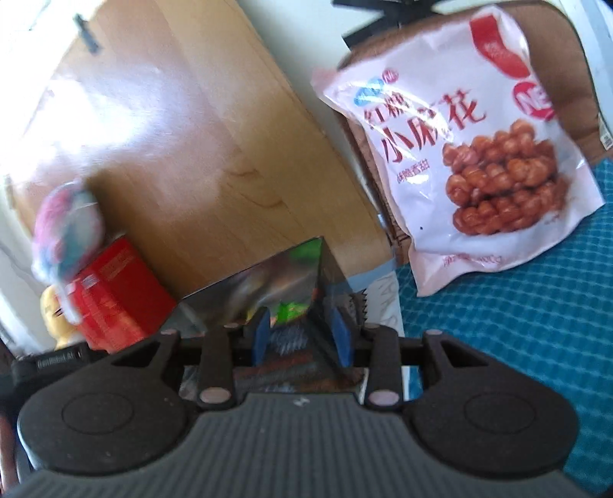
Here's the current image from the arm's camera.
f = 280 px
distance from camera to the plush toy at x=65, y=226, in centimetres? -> ~31.2 cm.
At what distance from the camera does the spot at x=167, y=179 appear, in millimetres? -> ~353 mm.
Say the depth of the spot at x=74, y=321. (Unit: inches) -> ~12.6 in.
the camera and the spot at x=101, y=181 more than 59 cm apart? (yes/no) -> No.
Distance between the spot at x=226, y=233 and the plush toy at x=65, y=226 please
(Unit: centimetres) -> ~25.0 cm.
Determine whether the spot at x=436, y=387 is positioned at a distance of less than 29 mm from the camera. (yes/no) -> No.
